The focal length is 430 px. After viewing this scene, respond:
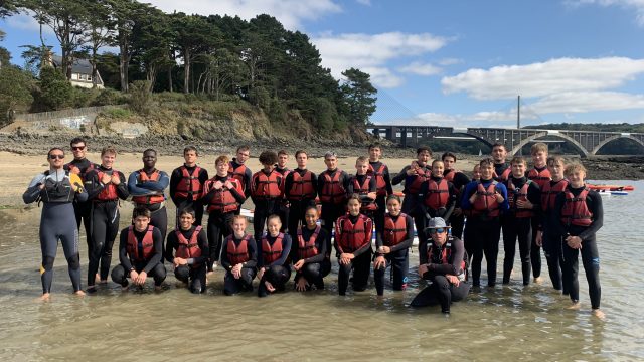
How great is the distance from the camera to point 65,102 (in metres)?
34.4

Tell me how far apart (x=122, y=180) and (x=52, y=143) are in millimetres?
23909

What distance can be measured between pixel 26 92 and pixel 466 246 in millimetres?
33439

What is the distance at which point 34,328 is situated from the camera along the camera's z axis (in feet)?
14.5

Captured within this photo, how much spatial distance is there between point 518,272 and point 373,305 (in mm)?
3202

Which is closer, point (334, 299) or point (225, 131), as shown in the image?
point (334, 299)

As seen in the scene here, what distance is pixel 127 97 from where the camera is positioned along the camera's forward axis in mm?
38312

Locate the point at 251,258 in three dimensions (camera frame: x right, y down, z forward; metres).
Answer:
(-0.95, 1.05, 5.82)

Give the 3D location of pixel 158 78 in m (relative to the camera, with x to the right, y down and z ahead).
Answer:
(-18.44, -11.52, 49.00)

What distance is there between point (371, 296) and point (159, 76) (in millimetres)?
49090

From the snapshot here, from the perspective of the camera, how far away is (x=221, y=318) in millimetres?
4809

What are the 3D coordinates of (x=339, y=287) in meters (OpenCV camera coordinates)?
(0.23, 1.41, 5.79)

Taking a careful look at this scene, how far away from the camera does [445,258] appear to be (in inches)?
209

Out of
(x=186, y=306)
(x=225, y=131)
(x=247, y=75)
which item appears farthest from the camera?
(x=247, y=75)

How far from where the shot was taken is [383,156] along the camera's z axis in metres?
50.1

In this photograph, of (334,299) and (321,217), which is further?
(321,217)

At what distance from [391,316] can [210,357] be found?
2.14 m

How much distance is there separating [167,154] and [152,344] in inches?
909

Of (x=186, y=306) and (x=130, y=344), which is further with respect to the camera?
(x=186, y=306)

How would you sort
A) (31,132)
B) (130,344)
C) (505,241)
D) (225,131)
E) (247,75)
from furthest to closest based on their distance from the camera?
1. (247,75)
2. (225,131)
3. (31,132)
4. (505,241)
5. (130,344)

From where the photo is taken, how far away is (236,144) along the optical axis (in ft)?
133

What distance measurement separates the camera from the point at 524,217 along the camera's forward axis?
6148 millimetres

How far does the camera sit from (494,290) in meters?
6.16
